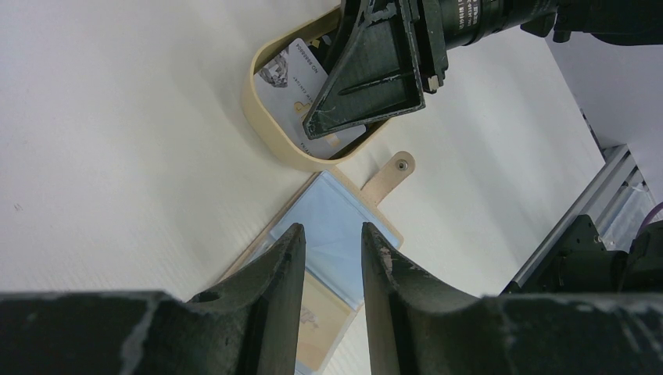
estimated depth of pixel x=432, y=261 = 12.8 in
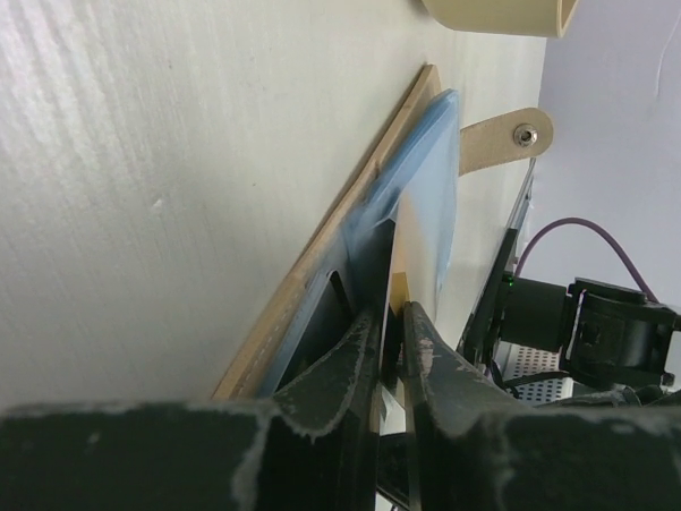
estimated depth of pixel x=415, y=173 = 5.4 in
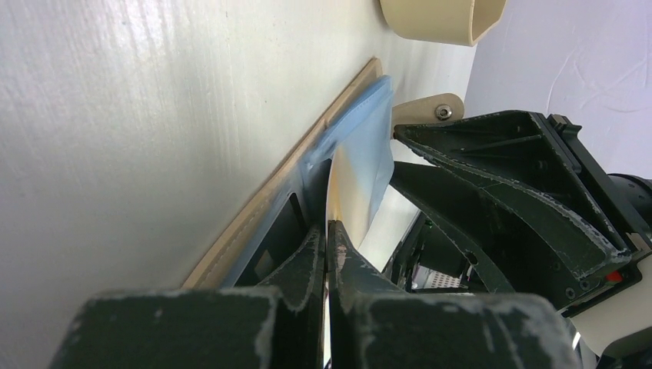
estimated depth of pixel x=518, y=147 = 7.1 in
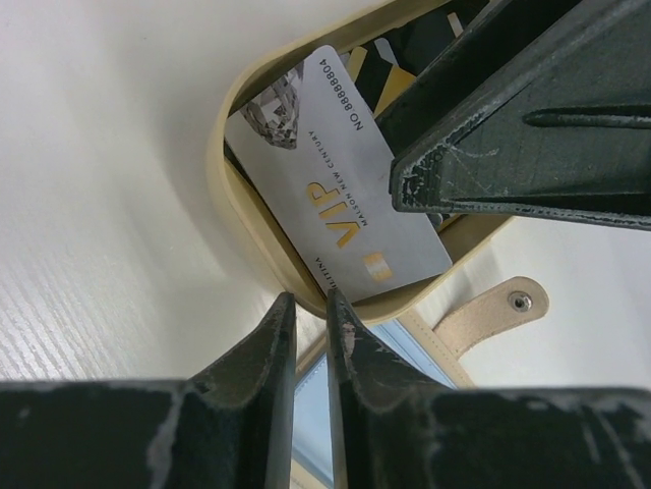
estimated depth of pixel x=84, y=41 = 6.3 in
